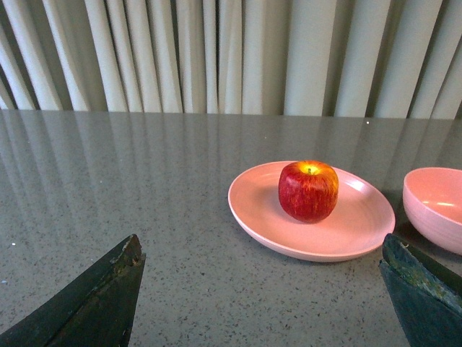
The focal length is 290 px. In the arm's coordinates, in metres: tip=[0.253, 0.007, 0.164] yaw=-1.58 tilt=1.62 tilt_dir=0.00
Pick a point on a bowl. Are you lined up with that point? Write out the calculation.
Bowl: at (432, 191)
Spot straight below the gripper: below the image
Error right in the image ≈ 0.254 m
Error up in the image ≈ 0.238 m
Image right, in the arm's axes = (cos(yaw), sin(yaw)) = (cos(-1.58), sin(-1.58)) = (-0.009, -1.000)
Image up, in the arm's axes = (-sin(yaw), cos(yaw)) = (1.000, -0.009)
Move = error right · image right + error up · image up = 0.254 · (-0.009, -1.000) + 0.238 · (1.000, -0.009) = (0.236, -0.256) m
New position = tip + move = (0.253, 0.007) + (0.236, -0.256) = (0.489, -0.249) m
Distance to move = √(0.236² + (-0.256)²) = 0.348 m
Lined up (within 0.02 m)? 0.348 ≥ 0.02, so no
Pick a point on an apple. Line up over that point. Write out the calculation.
Apple: at (308, 182)
Spot straight below the gripper: below the image
Error right in the image ≈ 0.077 m
Error up in the image ≈ 0.194 m
Image right, in the arm's axes = (cos(yaw), sin(yaw)) = (cos(-1.58), sin(-1.58)) = (-0.009, -1.000)
Image up, in the arm's axes = (-sin(yaw), cos(yaw)) = (1.000, -0.009)
Move = error right · image right + error up · image up = 0.077 · (-0.009, -1.000) + 0.194 · (1.000, -0.009) = (0.193, -0.079) m
New position = tip + move = (0.253, 0.007) + (0.193, -0.079) = (0.446, -0.072) m
Distance to move = √(0.193² + (-0.079)²) = 0.209 m
Lined up to begin with (within 0.02 m)? 0.209 ≥ 0.02, so no
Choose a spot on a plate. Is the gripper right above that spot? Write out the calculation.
Plate: at (355, 229)
Spot straight below the gripper: below the image
Error right in the image ≈ 0.142 m
Error up in the image ≈ 0.191 m
Image right, in the arm's axes = (cos(yaw), sin(yaw)) = (cos(-1.58), sin(-1.58)) = (-0.009, -1.000)
Image up, in the arm's axes = (-sin(yaw), cos(yaw)) = (1.000, -0.009)
Move = error right · image right + error up · image up = 0.142 · (-0.009, -1.000) + 0.191 · (1.000, -0.009) = (0.190, -0.144) m
New position = tip + move = (0.253, 0.007) + (0.190, -0.144) = (0.443, -0.137) m
Distance to move = √(0.190² + (-0.144)²) = 0.238 m
Lined up (within 0.02 m)? 0.238 ≥ 0.02, so no
